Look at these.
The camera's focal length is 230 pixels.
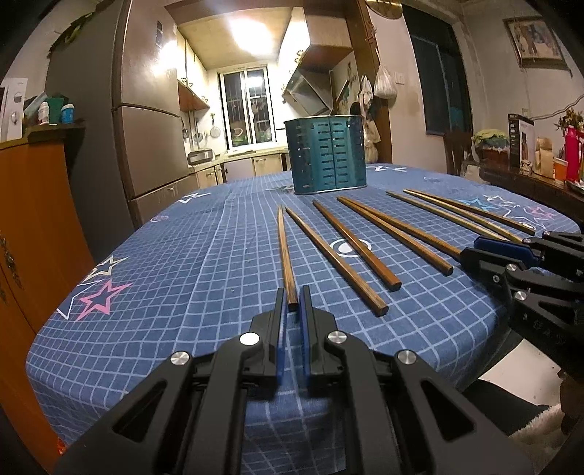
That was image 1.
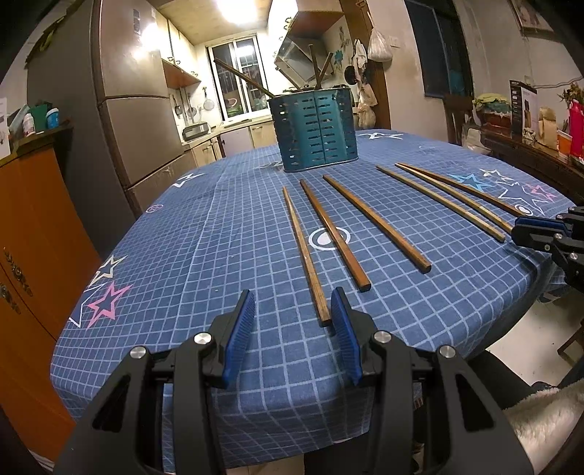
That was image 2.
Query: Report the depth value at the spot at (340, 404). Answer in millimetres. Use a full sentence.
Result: Relative to the camera, the spot at (340, 404) sits at a depth of 88 millimetres.
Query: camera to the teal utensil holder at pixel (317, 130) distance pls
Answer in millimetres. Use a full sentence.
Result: The estimated depth of the teal utensil holder at pixel (317, 130) from the camera is 359 millimetres.
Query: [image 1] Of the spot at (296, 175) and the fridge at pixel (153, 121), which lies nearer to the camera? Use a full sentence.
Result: Between the spot at (296, 175) and the fridge at pixel (153, 121), the one closer to the camera is the spot at (296, 175).
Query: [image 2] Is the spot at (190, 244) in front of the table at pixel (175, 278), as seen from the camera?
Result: Nope.
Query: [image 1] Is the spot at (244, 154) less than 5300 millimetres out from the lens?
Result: Yep.
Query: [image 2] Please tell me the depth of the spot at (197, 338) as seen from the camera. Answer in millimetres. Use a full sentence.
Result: The spot at (197, 338) appears at a camera distance of 77 millimetres.
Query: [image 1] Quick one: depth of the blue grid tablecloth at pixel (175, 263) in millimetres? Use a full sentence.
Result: The estimated depth of the blue grid tablecloth at pixel (175, 263) from the camera is 208 millimetres.
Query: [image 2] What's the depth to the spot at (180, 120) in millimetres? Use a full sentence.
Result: The distance between the lens and the spot at (180, 120) is 2528 millimetres.
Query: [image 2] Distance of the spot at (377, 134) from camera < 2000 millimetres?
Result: Yep.
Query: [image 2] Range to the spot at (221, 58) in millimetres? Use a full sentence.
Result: From where the picture was taken, the spot at (221, 58) is about 2460 millimetres away.
